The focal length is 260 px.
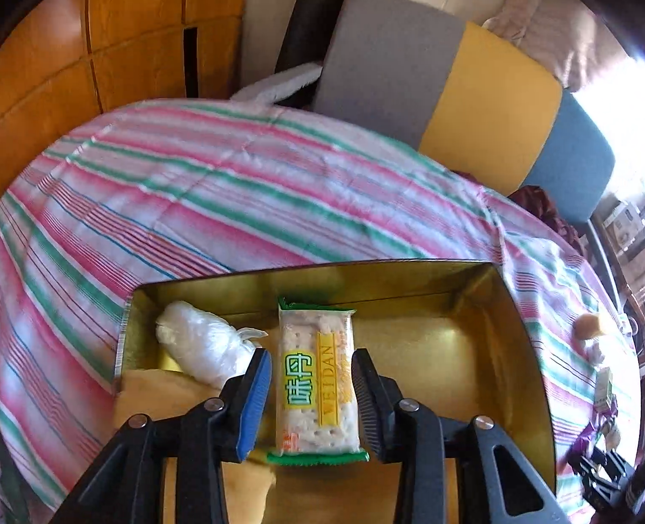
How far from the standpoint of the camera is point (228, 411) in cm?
6.8

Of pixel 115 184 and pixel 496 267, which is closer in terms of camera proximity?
pixel 496 267

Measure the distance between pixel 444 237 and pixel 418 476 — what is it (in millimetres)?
265

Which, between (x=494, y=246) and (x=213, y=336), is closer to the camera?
(x=213, y=336)

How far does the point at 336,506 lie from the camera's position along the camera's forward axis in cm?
11.3

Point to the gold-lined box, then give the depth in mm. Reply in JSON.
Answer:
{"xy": [511, 312], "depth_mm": 171}

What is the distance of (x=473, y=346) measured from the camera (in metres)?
0.20

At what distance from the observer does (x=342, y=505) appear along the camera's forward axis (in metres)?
0.12

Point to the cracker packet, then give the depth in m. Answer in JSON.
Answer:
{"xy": [316, 380], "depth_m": 0.144}

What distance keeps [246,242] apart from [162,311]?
0.10 metres

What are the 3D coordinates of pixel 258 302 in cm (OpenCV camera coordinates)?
(-4.3, 2.7, 17.0)

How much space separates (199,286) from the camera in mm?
142

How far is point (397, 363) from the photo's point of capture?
180mm

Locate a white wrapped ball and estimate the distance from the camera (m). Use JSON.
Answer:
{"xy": [198, 342], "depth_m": 0.126}

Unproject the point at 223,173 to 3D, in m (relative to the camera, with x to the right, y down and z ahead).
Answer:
(-0.110, -0.102, 0.269)

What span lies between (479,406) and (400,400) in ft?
0.52

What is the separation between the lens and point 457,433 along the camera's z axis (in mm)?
61

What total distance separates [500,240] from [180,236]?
364mm

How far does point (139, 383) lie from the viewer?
0.09 meters

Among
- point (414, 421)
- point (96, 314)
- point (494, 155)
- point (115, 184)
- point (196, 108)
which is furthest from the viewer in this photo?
point (494, 155)
